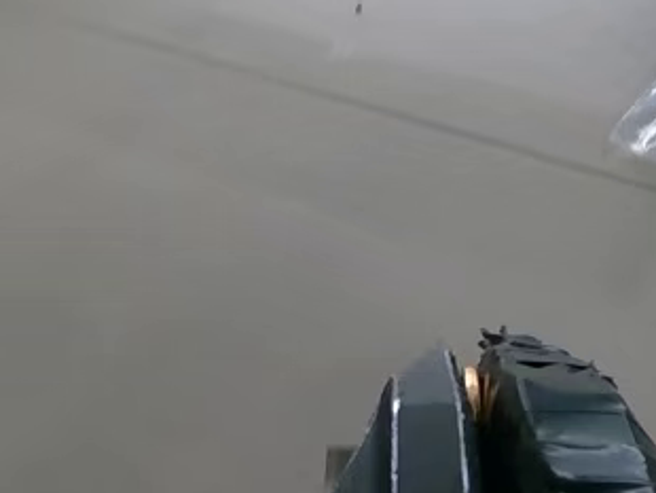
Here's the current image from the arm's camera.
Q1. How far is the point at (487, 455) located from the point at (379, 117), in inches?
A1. 4.9

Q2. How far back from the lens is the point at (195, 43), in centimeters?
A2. 21.4

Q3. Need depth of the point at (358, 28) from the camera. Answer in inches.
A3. 8.6

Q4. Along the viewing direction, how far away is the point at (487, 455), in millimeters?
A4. 75

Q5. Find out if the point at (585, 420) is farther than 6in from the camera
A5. no

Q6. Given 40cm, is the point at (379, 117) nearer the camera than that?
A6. yes

